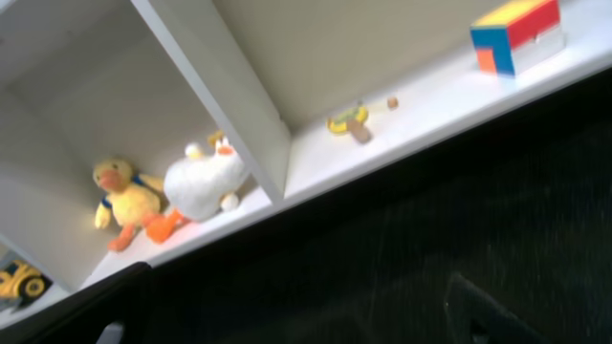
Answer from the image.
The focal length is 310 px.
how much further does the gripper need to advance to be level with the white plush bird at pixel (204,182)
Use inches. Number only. 8.9
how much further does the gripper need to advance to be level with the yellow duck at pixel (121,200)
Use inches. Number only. 11.8
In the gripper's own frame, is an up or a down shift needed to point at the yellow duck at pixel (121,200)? down
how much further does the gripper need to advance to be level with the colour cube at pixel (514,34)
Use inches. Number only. 9.0
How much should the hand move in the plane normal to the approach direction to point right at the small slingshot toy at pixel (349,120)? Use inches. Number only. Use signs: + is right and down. (1.9, 1.9)
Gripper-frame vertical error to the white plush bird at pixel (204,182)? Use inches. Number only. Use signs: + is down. 3.8
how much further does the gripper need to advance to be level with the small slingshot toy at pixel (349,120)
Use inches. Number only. 11.6
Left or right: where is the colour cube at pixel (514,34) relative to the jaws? right
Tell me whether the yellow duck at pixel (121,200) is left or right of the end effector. left
